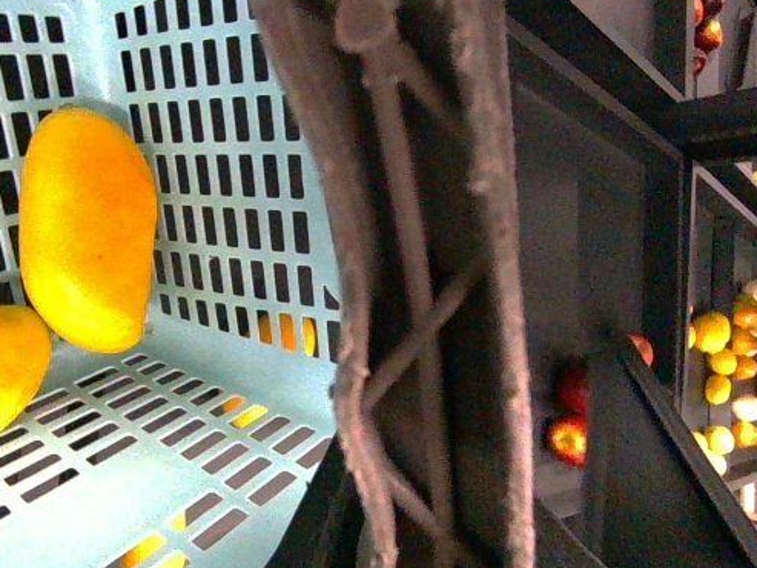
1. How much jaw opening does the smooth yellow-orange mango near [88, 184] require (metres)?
Just about 0.057 m.
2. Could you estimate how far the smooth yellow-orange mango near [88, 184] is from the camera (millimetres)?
Looks like 268 mm.
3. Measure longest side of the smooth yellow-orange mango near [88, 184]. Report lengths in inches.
I'd say 4.2 in.
